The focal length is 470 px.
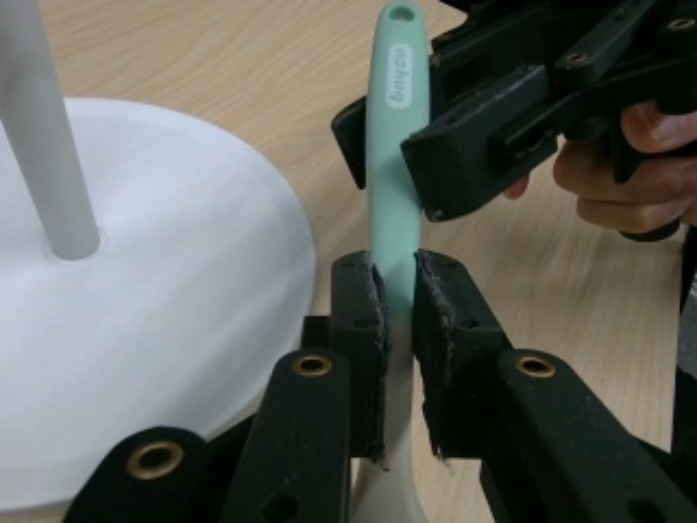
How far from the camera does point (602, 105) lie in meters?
0.117

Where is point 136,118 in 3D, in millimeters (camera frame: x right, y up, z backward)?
(-118, 79, -263)

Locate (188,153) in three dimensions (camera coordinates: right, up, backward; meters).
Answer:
(-0.086, 0.058, -0.255)

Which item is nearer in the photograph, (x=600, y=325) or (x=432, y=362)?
(x=432, y=362)

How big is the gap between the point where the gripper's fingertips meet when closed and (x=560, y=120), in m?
0.061

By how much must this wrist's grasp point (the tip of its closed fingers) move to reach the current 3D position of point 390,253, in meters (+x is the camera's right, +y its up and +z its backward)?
(-0.002, 0.009, 0.012)

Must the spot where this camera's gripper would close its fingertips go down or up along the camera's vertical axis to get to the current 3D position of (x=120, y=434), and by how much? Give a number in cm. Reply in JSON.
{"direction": "down", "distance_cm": 5.2}

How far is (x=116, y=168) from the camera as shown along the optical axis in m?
0.238

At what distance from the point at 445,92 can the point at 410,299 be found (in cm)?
9.3

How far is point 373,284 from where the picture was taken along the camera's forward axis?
9.3 cm

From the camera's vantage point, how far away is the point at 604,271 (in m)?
0.279

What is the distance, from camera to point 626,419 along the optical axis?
0.218 m

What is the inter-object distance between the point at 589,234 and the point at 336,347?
26.9cm

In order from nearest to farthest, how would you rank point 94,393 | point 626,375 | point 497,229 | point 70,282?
point 94,393
point 70,282
point 626,375
point 497,229

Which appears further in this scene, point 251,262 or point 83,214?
point 251,262

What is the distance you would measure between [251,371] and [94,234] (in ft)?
0.294

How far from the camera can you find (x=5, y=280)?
18.9cm

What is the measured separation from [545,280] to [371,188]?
18.8 cm

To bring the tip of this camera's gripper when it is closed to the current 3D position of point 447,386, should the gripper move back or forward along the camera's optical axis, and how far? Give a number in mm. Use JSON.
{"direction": "back", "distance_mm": 35}

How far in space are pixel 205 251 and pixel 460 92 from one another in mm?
129

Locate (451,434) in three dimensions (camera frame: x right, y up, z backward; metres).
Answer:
(0.018, -0.029, -0.080)

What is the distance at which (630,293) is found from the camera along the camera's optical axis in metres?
0.272

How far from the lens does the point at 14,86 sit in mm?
139

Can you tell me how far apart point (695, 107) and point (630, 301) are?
17.5 cm

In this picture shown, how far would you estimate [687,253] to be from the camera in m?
0.315

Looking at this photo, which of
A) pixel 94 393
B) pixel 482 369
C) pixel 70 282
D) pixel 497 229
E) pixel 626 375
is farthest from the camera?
pixel 497 229

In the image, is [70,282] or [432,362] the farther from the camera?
[70,282]
